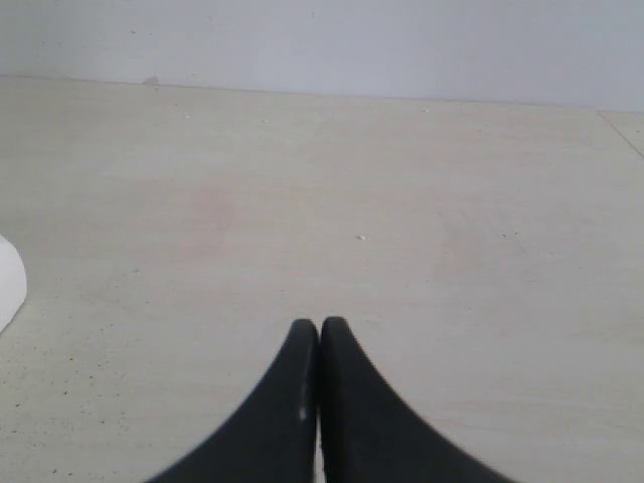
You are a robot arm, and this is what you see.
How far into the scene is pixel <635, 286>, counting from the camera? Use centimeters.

Approximately 39.8 centimeters

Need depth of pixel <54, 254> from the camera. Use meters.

Approximately 0.396 meters

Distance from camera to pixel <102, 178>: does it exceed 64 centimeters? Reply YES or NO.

NO

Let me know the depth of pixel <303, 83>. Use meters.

Approximately 0.664 meters

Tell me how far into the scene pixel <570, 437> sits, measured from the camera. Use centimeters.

Approximately 29.1 centimeters

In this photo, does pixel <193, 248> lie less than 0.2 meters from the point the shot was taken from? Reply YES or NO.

NO

